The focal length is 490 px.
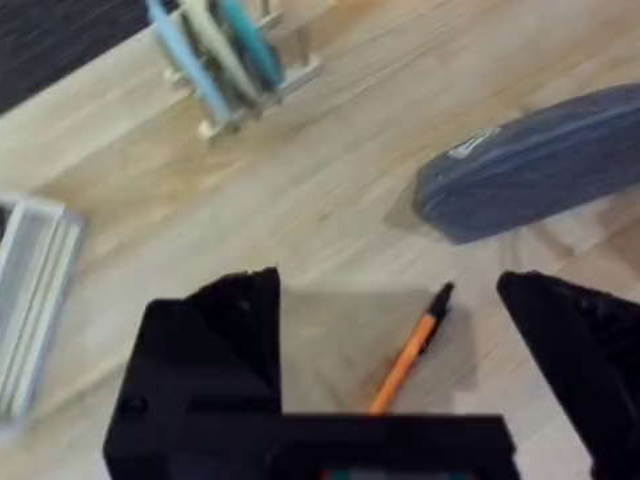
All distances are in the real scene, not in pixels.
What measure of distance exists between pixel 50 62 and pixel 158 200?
52.41 inches

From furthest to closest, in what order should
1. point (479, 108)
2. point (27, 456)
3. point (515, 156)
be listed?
point (479, 108)
point (27, 456)
point (515, 156)

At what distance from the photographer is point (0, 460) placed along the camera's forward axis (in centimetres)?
38.4

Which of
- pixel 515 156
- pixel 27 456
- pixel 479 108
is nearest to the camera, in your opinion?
pixel 515 156

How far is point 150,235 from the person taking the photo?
0.428 metres

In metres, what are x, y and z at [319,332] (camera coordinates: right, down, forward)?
(-0.001, 0.078, 0.411)

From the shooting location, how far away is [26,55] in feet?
4.773

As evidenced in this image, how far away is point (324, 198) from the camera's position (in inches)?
17.21

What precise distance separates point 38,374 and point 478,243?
395 mm

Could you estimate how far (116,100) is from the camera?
0.457 meters

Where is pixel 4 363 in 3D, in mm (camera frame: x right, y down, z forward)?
(-260, 102, 380)

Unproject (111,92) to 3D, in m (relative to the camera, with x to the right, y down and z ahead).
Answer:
(-0.203, -0.144, 0.459)

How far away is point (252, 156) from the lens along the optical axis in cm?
44.5

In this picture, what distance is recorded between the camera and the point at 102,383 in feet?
1.309

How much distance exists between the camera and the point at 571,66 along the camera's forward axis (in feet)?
1.524

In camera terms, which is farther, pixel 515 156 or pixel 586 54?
pixel 586 54

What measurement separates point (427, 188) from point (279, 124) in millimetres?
149

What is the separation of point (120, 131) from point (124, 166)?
0.117ft

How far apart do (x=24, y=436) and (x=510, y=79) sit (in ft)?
1.739

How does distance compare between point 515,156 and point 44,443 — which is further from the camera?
point 44,443

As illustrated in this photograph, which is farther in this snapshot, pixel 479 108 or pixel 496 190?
pixel 479 108

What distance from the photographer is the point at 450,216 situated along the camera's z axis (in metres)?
0.394

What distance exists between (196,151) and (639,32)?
0.421m
